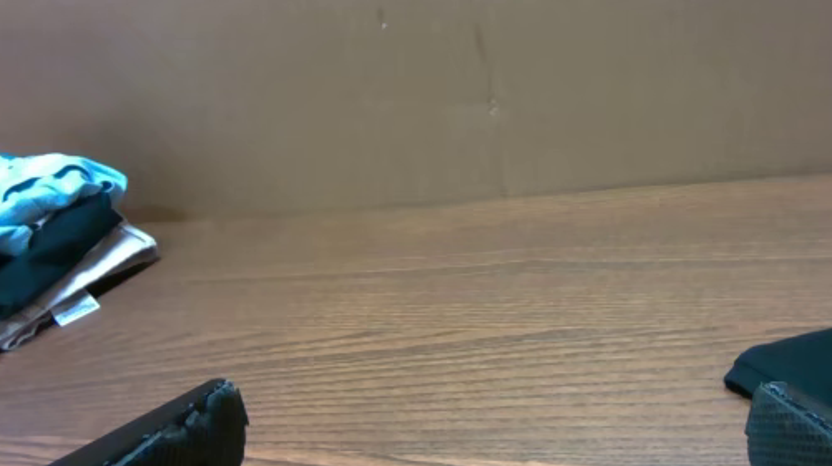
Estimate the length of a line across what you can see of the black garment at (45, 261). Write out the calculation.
Actual size ≈ 4.4 cm
Edges: (30, 242), (59, 278)
Size in pixels = √((59 - 30)² + (278 - 242)²) = 46 px
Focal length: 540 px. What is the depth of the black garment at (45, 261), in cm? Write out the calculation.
Distance from the camera = focal length · actual size / size in pixels = 540 · 4.4 / 46 = 51.7 cm
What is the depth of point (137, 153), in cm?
71.4
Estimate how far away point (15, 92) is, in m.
0.695
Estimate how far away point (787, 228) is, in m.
0.491
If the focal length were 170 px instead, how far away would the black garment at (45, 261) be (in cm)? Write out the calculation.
Distance from the camera = focal length · actual size / size in pixels = 170 · 4.4 / 46 = 16.3 cm
